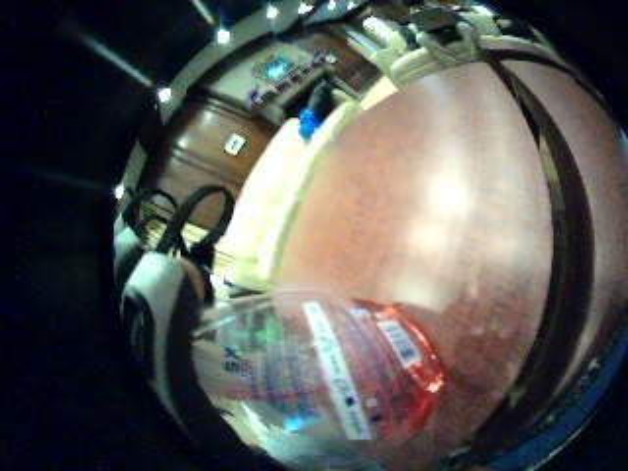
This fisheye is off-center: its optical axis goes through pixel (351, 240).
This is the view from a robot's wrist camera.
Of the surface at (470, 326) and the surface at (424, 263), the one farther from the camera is the surface at (424, 263).
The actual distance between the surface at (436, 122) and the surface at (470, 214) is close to 6.5 inches.
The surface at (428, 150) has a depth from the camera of 6.4 inches.
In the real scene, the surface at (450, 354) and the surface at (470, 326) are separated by 1.1 inches, point to point.
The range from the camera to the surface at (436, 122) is 6.3 inches.
